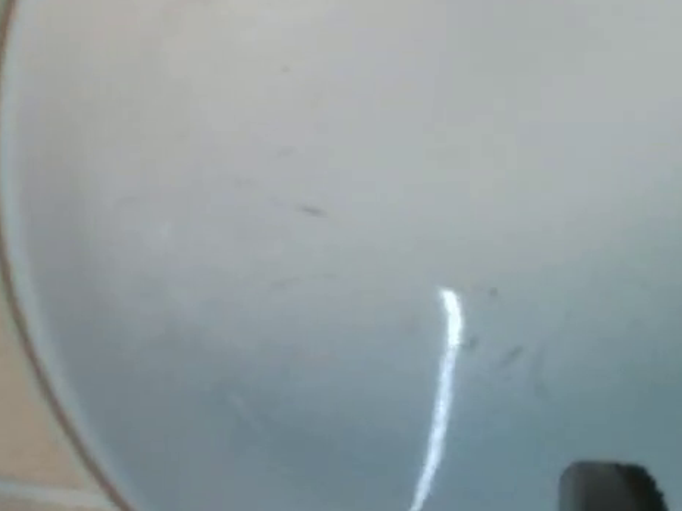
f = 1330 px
1. At what distance from the camera does the spot at pixel (631,134) appear, in millimetres? A rough figure will do.
Approximately 184 mm
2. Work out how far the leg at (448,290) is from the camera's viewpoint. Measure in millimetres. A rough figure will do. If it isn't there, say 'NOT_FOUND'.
NOT_FOUND
